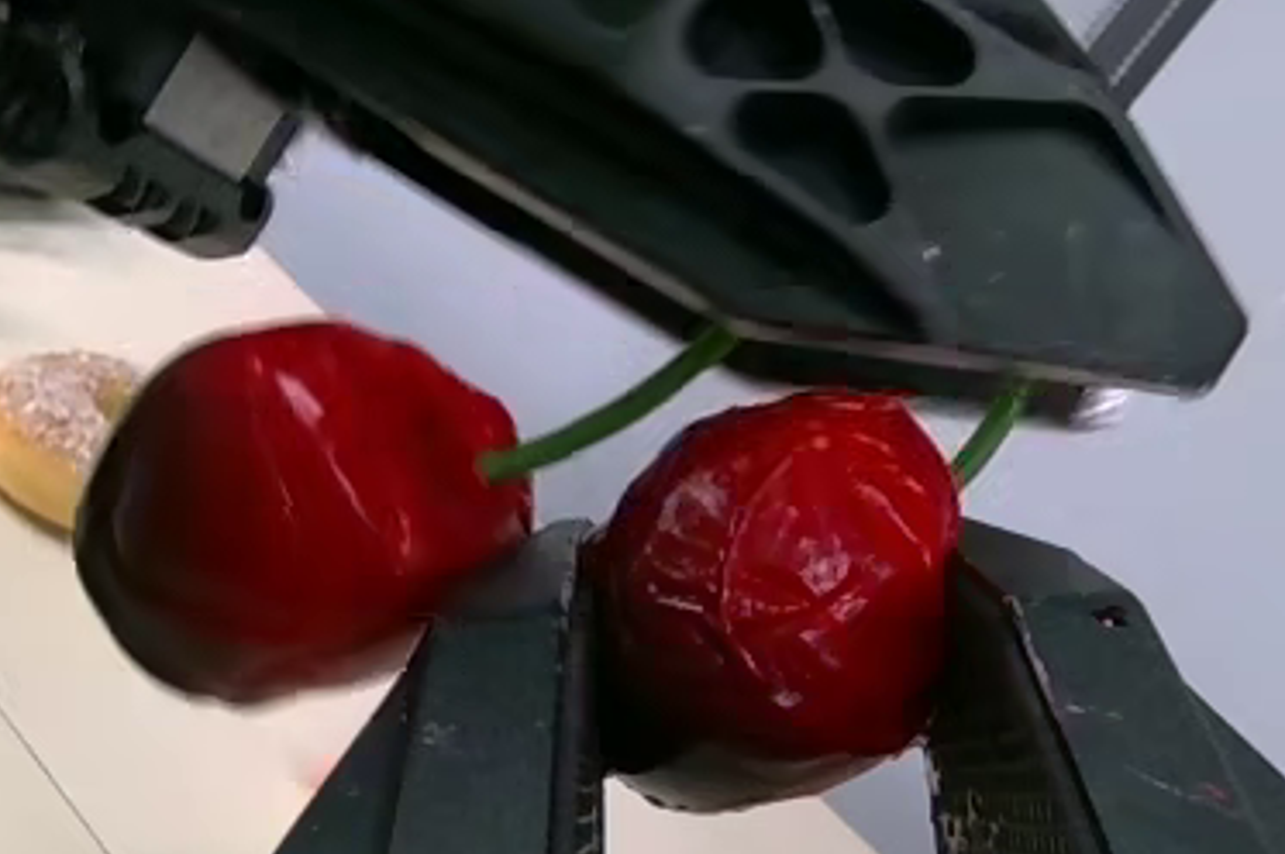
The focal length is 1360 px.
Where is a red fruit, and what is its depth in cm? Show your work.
Position in the image: (287, 504)
Edges: (129, 653), (436, 366)
Size in pixels = √((436 − 129)² + (653 − 366)²) = 420 px
Physical size ≈ 2.9 cm
Distance from the camera = focal length × physical size ÷ size in pixels = 1360 × 2.9 ÷ 420 = 9.4 cm
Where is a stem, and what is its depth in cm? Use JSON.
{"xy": [508, 466], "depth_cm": 9.4}
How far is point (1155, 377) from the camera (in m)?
0.087
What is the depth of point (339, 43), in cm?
7.7
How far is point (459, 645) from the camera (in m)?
0.077
